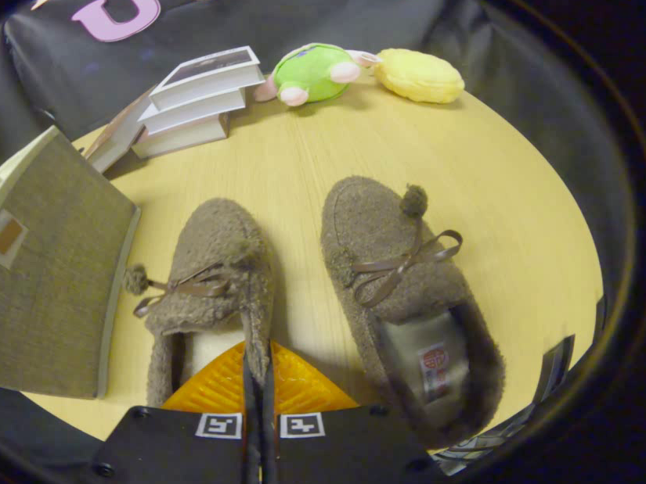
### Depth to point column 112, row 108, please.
About 0.533 meters from the camera.

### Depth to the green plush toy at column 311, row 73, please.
About 0.303 meters from the camera.

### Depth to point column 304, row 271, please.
About 0.229 meters from the camera.

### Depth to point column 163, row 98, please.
About 0.257 meters from the camera.

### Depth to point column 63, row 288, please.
About 0.130 meters from the camera.

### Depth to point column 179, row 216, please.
About 0.265 meters from the camera.

